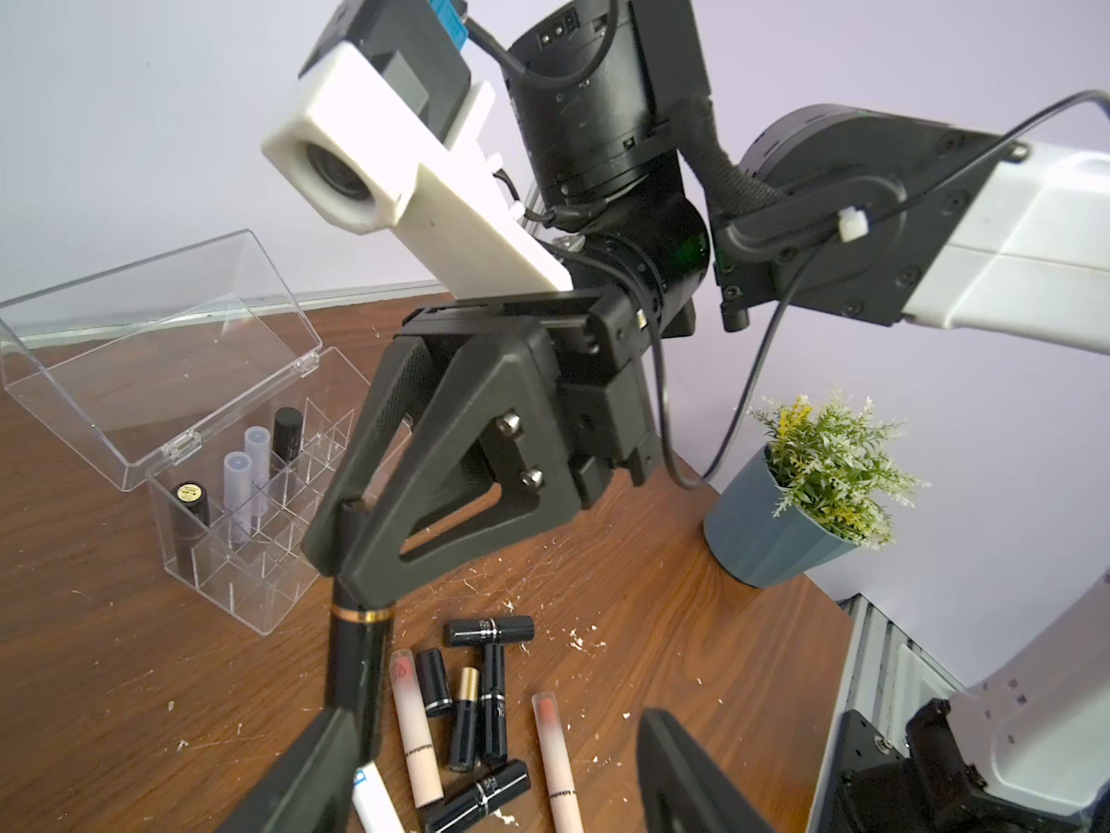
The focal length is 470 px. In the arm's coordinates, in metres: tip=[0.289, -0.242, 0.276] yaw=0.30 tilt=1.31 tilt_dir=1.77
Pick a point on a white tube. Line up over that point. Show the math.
White tube: pixel (547, 733)
Where the gripper would land: below the picture
Offset right in the picture ≈ 0.136 m
Offset up in the picture ≈ 0.086 m
Picture right, in the arm's axes = (cos(yaw), sin(yaw)) = (cos(0.30), sin(0.30)) = (0.955, 0.296)
Picture up, in the arm's axes = (-sin(yaw), cos(yaw)) = (-0.296, 0.955)
Move = offset right · picture right + offset up · picture up = 0.136 · (0.955, 0.296) + 0.086 · (-0.296, 0.955) = (0.104, 0.122) m
Target = tip + move = (0.289, -0.242) + (0.104, 0.122) = (0.393, -0.120) m
Length of the move = √(0.104² + 0.122²) = 0.160 m
Lined up before the move (within 0.02 m)? 0.160 ≥ 0.02, so no
